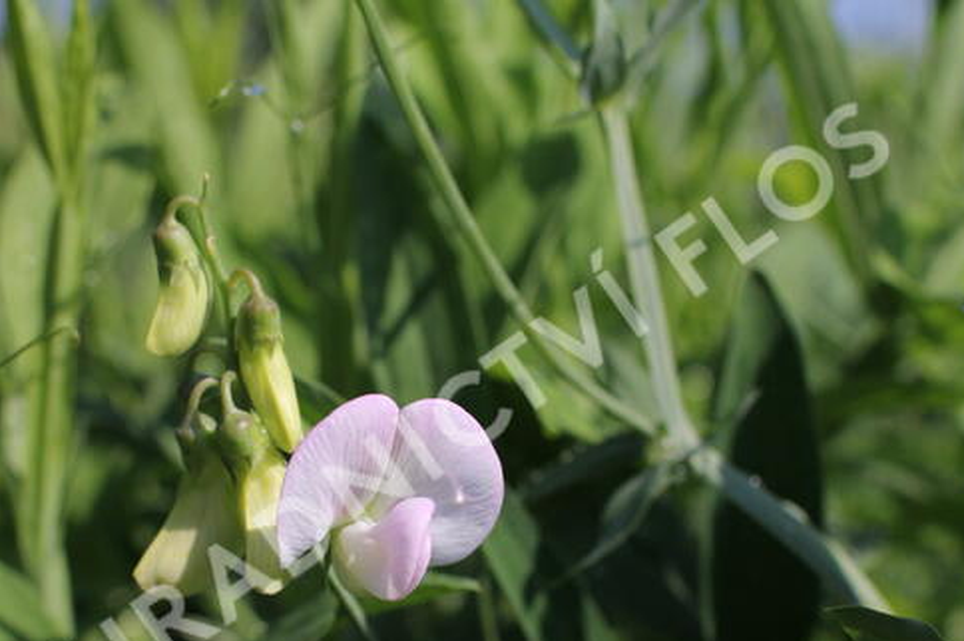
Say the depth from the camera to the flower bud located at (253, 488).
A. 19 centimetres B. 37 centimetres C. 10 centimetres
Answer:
A
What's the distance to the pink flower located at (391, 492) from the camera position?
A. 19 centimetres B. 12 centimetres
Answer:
A
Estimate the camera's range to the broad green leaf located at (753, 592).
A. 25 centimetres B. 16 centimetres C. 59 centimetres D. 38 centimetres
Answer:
A
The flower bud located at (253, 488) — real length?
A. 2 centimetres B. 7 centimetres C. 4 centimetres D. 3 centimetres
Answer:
A
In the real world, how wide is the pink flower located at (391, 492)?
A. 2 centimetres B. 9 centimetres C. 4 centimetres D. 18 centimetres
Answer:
A
